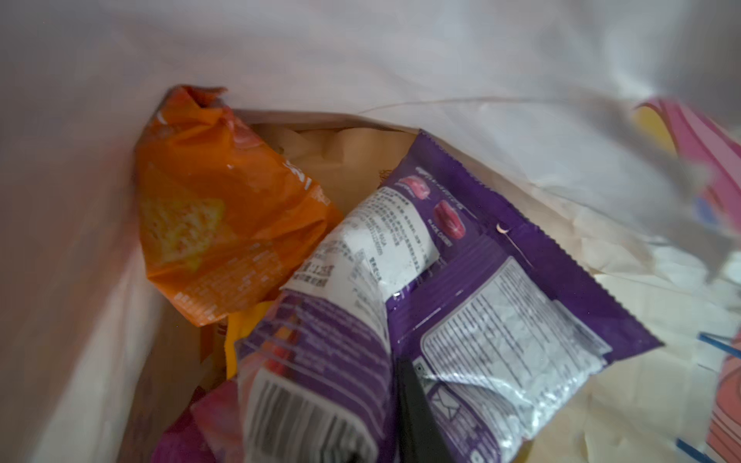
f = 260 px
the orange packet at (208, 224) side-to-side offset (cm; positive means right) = -6.2
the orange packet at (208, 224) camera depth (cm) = 10.1
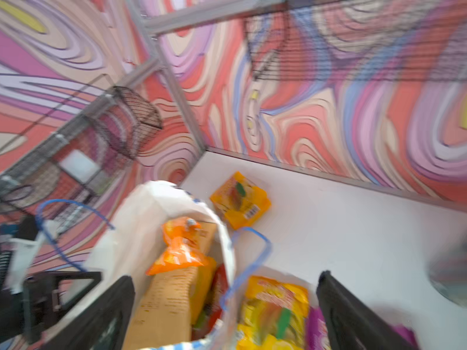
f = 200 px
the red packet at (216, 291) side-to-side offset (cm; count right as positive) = -0.9
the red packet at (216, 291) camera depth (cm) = 41.7
